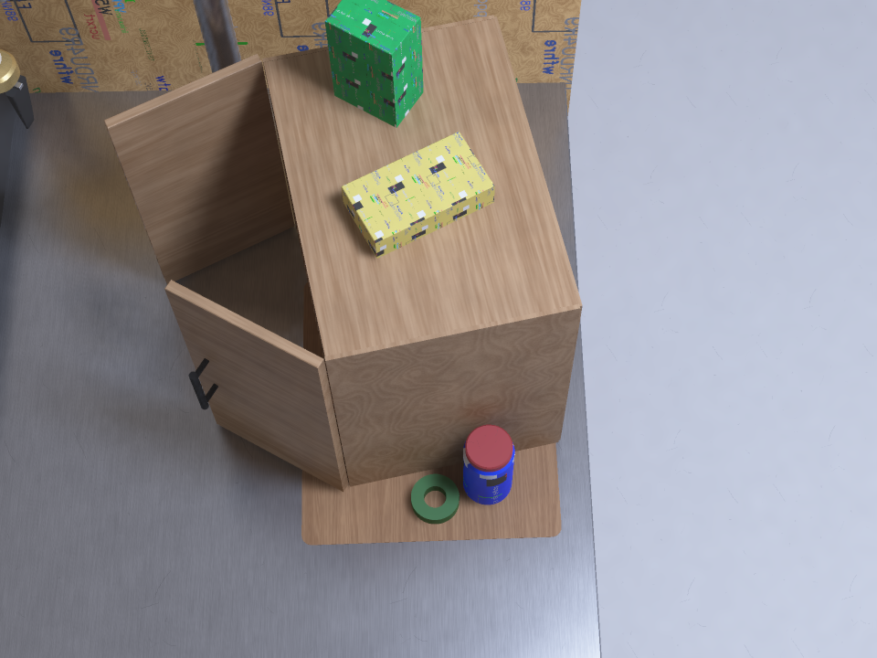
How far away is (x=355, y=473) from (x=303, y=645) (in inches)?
9.66

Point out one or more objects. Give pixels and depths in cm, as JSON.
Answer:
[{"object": "box", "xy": [375, 58], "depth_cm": 177.3}, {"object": "jar", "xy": [488, 464], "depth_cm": 199.6}]

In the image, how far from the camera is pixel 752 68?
353.1cm

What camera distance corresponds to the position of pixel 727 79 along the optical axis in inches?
138.48

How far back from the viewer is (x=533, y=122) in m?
2.403

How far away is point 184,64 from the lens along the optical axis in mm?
2377

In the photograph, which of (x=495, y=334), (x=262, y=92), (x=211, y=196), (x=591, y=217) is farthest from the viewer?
(x=591, y=217)

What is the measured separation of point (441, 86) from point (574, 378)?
52.2cm

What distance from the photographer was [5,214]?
92.21 inches

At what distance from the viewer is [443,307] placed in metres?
1.776

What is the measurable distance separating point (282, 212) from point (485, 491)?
542mm

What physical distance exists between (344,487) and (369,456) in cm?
10.0

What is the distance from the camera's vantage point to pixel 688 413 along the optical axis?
315.1 centimetres

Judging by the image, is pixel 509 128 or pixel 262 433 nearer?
pixel 509 128

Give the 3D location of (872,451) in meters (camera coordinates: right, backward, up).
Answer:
(0.904, -3.110, -0.254)

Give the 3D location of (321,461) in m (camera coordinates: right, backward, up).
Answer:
(-0.162, -2.059, -0.182)

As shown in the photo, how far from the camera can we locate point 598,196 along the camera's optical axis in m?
3.385

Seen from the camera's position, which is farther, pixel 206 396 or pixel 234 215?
pixel 234 215
